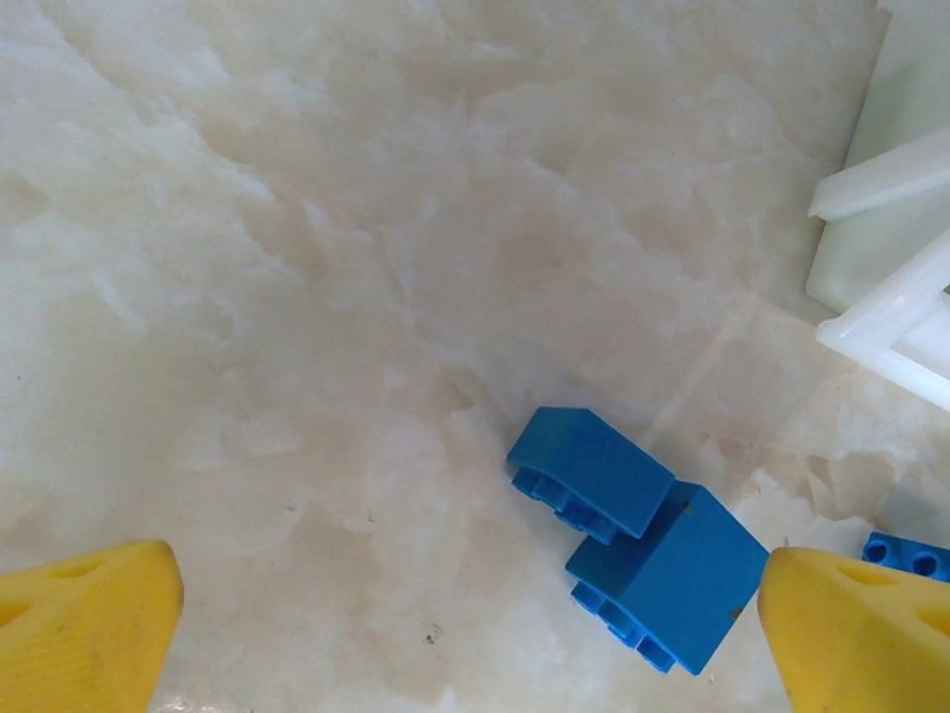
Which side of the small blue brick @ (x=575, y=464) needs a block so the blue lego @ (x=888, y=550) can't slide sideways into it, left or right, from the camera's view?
right
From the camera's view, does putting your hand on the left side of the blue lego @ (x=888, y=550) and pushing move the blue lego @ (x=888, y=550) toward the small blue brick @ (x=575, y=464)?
no
